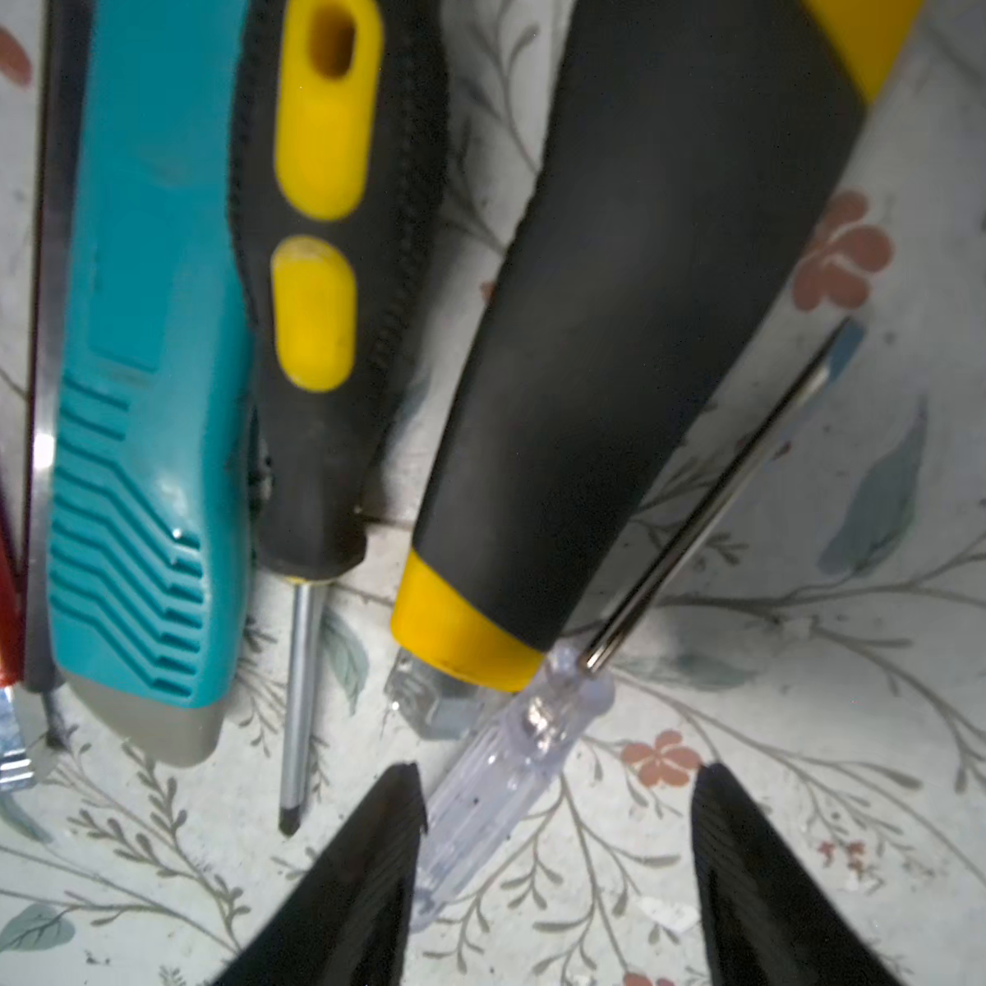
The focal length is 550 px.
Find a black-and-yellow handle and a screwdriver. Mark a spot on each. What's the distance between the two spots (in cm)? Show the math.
Black-and-yellow handle: pixel (715, 97), depth ≈ 6.1 cm
Screwdriver: pixel (337, 117), depth ≈ 6.3 cm
Offset in the image plane ≈ 4.3 cm
Depth offset = 6.3 - 6.1 = 0.2 cm
Distance = √(offset in the image plane² + depth offset²) = √(4.3² + 0.2²) = 4.3 cm
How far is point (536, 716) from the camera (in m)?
0.104
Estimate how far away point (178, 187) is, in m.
0.078
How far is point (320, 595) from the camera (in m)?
0.105
